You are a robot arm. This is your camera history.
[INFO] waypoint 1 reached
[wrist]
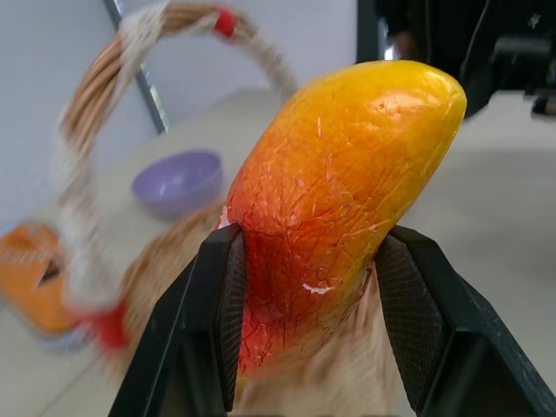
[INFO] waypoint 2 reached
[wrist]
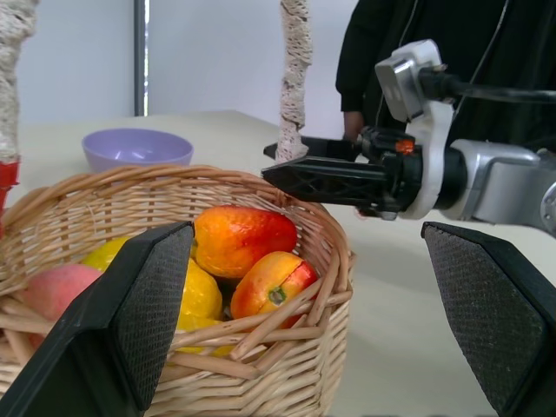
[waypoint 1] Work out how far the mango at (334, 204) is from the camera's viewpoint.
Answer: The camera sees the mango at (334, 204) at a depth of 8.4 centimetres.
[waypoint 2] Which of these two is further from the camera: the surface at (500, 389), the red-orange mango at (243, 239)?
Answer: From the camera's viewpoint, the farther of the surface at (500, 389) and the red-orange mango at (243, 239) is the red-orange mango at (243, 239).
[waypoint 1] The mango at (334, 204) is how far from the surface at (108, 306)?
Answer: Measured point to point, the surface at (108, 306) and the mango at (334, 204) are 12.0 centimetres apart.
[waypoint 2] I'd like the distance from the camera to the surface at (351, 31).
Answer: Measured from the camera, the surface at (351, 31) is 88.4 centimetres away.
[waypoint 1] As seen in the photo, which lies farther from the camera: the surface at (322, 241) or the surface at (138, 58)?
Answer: Comparing the surface at (322, 241) with the surface at (138, 58), the object at greater depth is the surface at (138, 58).
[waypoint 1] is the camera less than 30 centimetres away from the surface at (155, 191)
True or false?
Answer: False
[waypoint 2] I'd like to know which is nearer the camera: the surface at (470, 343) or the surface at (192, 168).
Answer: Looking at the surface at (470, 343) and the surface at (192, 168), what sits nearer the lens is the surface at (470, 343).
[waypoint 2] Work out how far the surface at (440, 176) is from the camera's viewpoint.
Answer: The distance from the camera to the surface at (440, 176) comes out to 20.0 centimetres.
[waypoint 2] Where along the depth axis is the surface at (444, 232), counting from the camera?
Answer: Measured from the camera, the surface at (444, 232) is 9.2 centimetres away.
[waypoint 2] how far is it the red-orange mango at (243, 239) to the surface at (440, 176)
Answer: The real-world distance between the red-orange mango at (243, 239) and the surface at (440, 176) is approximately 12.8 centimetres.
